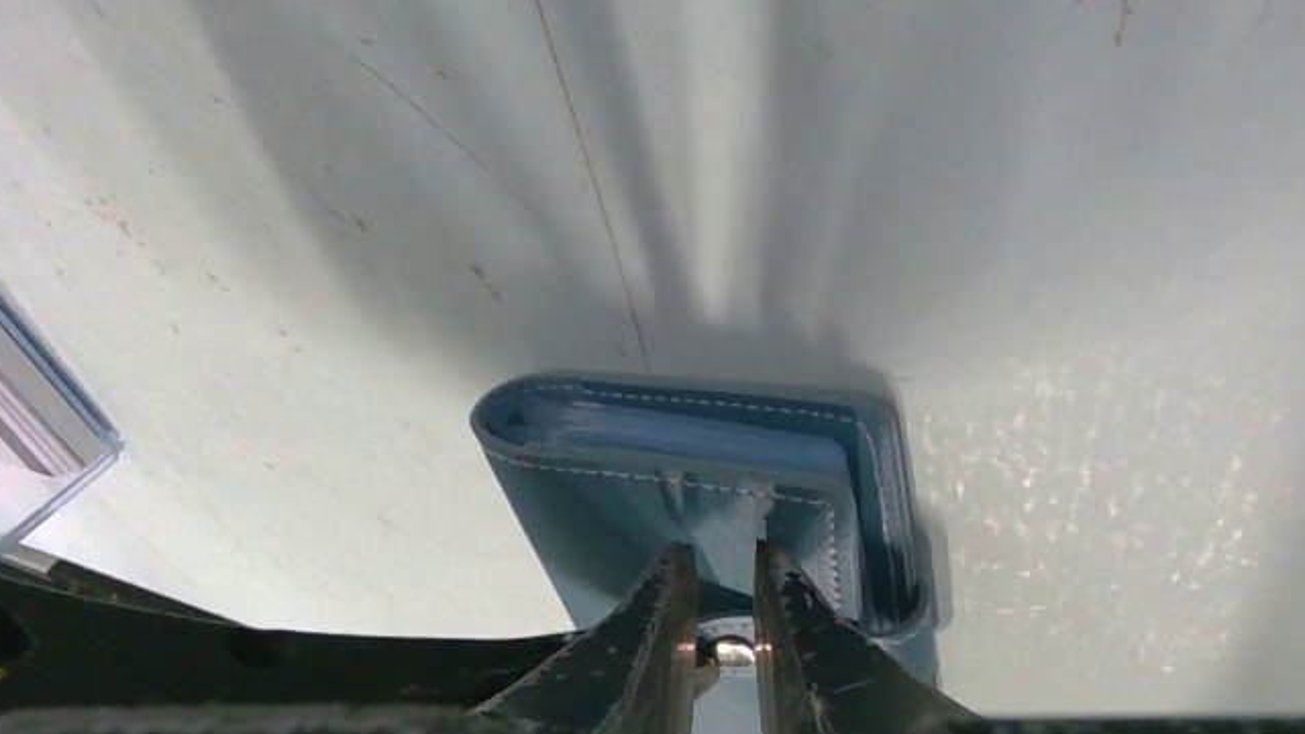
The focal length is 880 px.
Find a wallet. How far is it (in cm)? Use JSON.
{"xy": [645, 463], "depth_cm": 15.0}
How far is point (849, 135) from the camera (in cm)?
11.0
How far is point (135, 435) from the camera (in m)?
0.268
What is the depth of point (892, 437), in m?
0.140
